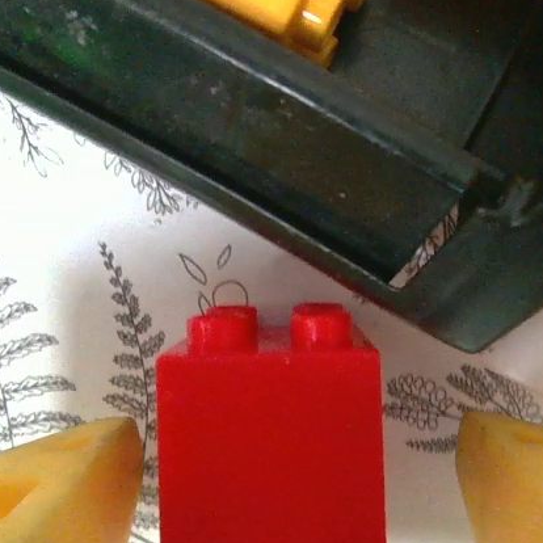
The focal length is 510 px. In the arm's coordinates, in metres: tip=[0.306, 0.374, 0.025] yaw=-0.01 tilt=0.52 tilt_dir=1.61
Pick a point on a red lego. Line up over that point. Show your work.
Red lego: pixel (270, 424)
Where the gripper would land: (300, 438)
Offset right in the picture ~ -0.004 m
Offset up in the picture ~ 0.009 m
Picture right, in the arm's axes = (cos(yaw), sin(yaw)) = (cos(-0.01), sin(-0.01)) = (1.000, -0.010)
Picture up, in the arm's axes = (-sin(yaw), cos(yaw)) = (0.010, 1.000)
Move = offset right * picture right + offset up * picture up = -0.004 * (1.000, -0.010) + 0.009 * (0.010, 1.000) = (-0.004, 0.009) m
Target = tip + move = (0.306, 0.374) + (-0.004, 0.009) = (0.302, 0.383) m
Distance to move = sqrt((-0.004)**2 + 0.009**2) = 0.010 m
Lined up already (within 0.02 m)? 0.010 < 0.02, so yes
